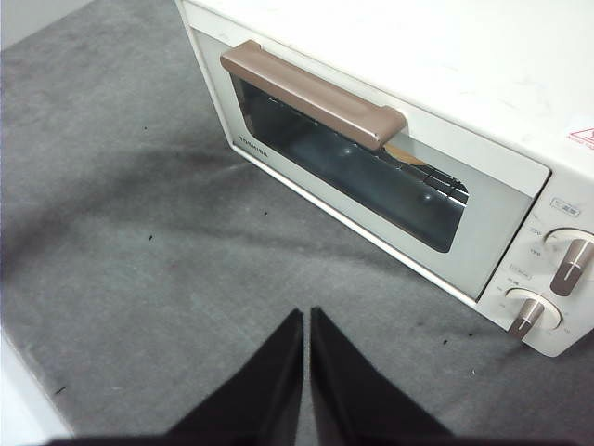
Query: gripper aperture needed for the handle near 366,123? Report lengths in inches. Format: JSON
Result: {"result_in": 1.0}
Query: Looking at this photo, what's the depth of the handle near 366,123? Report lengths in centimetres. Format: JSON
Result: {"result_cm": 24.2}
